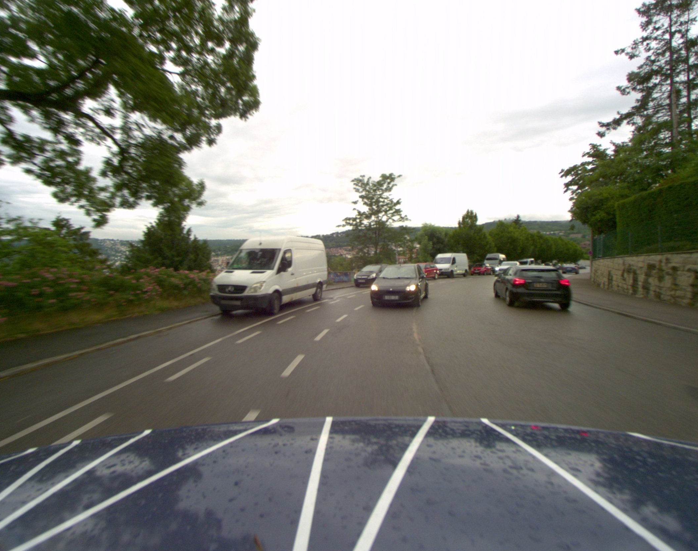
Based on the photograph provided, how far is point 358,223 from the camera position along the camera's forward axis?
3183cm

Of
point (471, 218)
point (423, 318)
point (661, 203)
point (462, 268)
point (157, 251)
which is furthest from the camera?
point (471, 218)

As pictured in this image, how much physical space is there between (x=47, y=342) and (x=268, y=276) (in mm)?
5145

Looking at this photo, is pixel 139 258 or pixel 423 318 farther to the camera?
pixel 139 258

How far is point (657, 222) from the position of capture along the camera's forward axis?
42.1 ft

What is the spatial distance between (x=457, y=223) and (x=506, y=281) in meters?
30.4

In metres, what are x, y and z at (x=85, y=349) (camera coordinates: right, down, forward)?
(-5.34, 1.50, 5.83)

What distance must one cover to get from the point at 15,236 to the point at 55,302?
1670 centimetres

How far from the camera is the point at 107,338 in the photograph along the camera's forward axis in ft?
21.8

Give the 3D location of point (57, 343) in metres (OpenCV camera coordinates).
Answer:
(-6.30, 1.46, 6.17)

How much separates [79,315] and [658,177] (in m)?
31.5

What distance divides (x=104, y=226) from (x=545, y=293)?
16.8 meters

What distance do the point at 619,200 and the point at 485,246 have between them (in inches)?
797

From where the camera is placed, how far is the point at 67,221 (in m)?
29.5

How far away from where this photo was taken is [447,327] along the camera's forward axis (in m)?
8.06

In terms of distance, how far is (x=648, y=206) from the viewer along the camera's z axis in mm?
13239

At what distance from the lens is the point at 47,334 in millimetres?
6552

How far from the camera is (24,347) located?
5720 millimetres

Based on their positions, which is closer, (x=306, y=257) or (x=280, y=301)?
(x=280, y=301)

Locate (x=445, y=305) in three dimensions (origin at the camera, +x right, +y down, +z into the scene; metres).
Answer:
(3.73, 1.14, 12.10)

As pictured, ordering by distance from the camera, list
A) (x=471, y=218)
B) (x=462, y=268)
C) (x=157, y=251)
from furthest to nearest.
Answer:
(x=471, y=218)
(x=462, y=268)
(x=157, y=251)

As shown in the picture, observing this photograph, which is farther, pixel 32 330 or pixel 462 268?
pixel 462 268

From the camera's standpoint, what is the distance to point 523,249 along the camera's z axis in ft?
187
